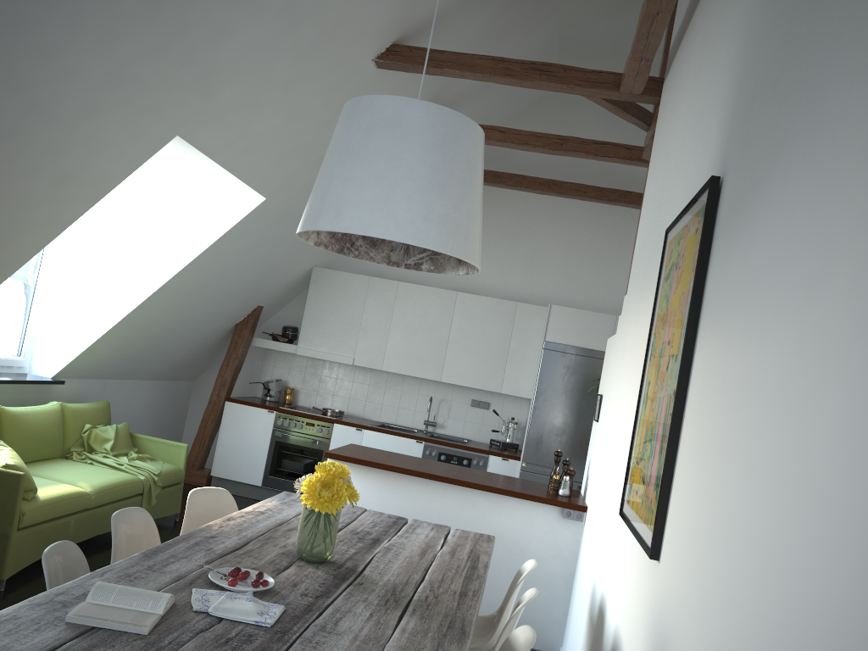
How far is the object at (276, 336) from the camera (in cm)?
790.3
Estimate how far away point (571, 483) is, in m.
4.880
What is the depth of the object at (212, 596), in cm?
217.5
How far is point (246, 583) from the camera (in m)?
2.344
